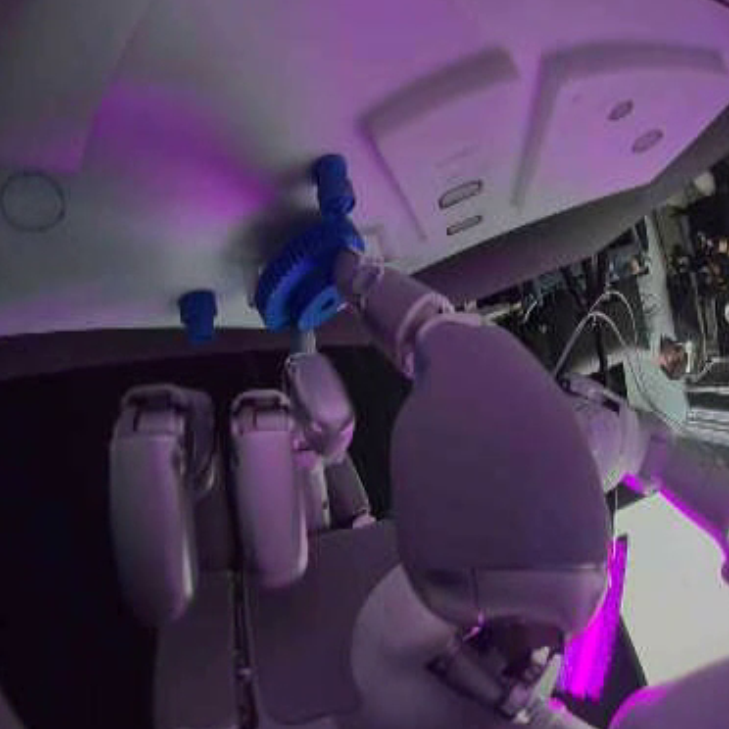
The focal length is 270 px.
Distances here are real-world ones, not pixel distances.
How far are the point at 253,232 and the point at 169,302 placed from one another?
6.8cm

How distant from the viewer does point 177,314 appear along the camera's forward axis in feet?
0.470

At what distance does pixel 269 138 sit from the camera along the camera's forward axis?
0.068 meters

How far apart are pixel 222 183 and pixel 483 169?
0.108 metres

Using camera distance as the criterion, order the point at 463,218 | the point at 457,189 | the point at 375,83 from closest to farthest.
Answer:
1. the point at 375,83
2. the point at 457,189
3. the point at 463,218

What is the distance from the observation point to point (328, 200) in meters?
0.087

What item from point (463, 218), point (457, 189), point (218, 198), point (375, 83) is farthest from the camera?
point (463, 218)

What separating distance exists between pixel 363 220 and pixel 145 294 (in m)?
0.120

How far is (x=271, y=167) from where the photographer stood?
79mm

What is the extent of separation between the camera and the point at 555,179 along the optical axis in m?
0.118

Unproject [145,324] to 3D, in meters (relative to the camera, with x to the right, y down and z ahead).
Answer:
(-0.139, -0.021, 0.134)

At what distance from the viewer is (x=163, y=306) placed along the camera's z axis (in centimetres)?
12.7

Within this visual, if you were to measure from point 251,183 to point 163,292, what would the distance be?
0.077 m

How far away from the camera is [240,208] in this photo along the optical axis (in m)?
0.091

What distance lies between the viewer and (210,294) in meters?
0.136

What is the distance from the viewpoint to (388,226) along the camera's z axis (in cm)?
14.6

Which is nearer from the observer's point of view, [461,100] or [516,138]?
[461,100]

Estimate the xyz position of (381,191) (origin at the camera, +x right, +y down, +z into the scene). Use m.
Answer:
(0.007, -0.065, 0.113)

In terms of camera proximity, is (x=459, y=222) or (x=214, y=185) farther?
(x=459, y=222)

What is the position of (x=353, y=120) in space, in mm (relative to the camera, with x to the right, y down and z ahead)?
(-4, -64, 72)

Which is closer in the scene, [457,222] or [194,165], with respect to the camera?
[194,165]

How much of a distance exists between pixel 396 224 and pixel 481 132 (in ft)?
0.241

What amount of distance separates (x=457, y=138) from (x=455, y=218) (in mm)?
64
